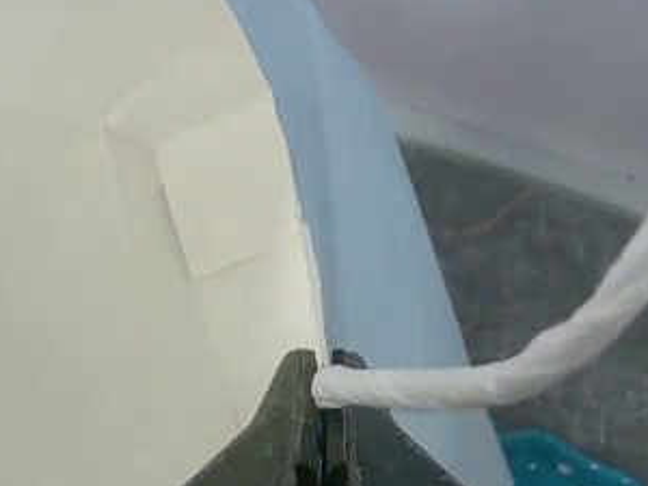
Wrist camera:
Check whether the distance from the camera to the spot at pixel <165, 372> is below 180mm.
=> no
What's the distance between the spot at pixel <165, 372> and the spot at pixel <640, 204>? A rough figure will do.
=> 379mm
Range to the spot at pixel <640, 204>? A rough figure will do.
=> 527mm
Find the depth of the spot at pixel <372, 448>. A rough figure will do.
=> 99mm
